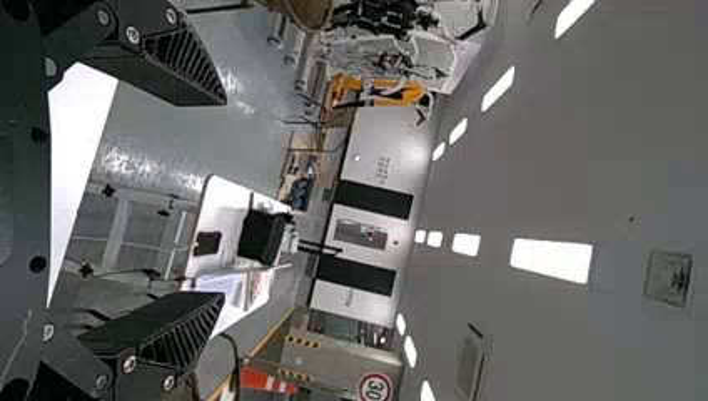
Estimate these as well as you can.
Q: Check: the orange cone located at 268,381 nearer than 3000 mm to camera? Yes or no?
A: No
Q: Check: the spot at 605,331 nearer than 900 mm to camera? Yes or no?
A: No
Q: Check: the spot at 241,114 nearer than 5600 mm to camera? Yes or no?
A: Yes
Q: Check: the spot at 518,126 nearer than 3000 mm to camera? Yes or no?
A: No
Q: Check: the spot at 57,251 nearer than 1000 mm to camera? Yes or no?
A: Yes
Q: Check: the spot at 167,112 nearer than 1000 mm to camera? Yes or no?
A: No
